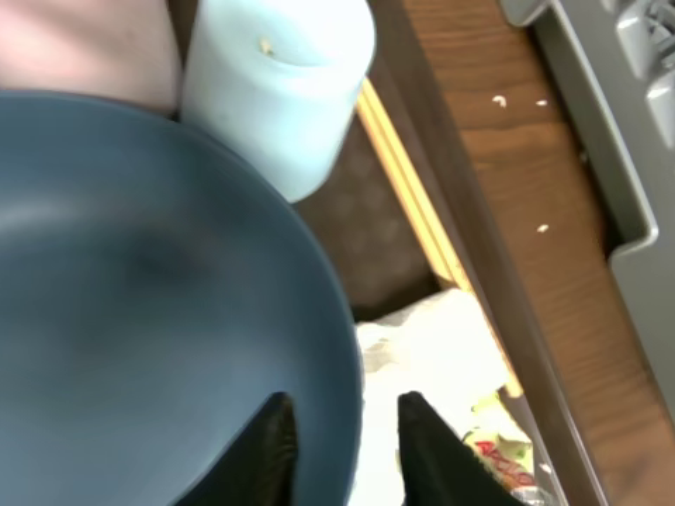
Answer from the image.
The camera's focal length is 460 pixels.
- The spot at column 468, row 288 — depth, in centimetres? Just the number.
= 22.7
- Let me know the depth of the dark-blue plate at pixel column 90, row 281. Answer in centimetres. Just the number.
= 18.3
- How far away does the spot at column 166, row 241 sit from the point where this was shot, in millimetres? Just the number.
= 188
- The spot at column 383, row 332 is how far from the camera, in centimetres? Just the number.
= 19.6
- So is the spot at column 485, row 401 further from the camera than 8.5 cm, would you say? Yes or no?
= yes
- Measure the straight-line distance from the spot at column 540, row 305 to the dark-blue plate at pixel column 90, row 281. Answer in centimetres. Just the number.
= 21.9
